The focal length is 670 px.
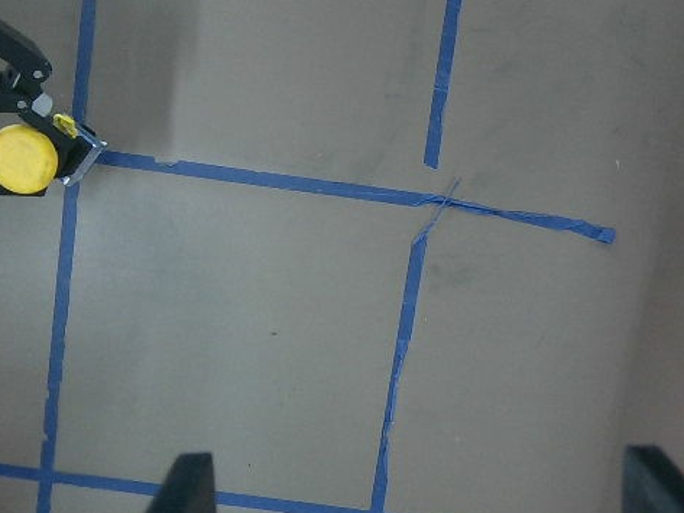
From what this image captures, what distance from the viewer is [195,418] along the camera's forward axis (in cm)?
49.3

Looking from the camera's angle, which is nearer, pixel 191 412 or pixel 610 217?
pixel 610 217

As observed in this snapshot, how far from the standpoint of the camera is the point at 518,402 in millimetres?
484

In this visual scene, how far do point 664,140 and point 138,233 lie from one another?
1.214 ft

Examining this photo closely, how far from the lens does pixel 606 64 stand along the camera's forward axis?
445 millimetres

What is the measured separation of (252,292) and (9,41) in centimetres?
22.0

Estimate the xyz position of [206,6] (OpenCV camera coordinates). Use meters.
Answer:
(-0.092, -0.169, 0.448)

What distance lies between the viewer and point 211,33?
451mm

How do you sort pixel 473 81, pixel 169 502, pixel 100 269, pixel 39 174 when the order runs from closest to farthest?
1. pixel 169 502
2. pixel 39 174
3. pixel 473 81
4. pixel 100 269

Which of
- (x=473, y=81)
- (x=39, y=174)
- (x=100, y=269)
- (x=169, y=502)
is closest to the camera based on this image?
(x=169, y=502)

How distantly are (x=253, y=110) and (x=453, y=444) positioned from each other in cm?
27.7

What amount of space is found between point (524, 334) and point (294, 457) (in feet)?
0.62

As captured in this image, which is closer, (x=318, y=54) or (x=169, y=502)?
(x=169, y=502)

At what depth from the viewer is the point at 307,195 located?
0.47 meters

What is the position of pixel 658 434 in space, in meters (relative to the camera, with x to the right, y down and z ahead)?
(0.229, 0.129, 0.484)

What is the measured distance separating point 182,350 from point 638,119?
356 mm

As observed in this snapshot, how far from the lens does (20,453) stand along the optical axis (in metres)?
0.50

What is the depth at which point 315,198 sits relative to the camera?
466 millimetres

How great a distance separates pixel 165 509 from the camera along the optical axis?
0.12 m

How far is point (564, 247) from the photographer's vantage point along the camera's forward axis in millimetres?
466

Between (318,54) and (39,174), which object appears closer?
(39,174)

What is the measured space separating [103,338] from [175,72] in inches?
7.65

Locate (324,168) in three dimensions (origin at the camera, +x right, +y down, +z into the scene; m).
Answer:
(-0.012, -0.061, 0.462)
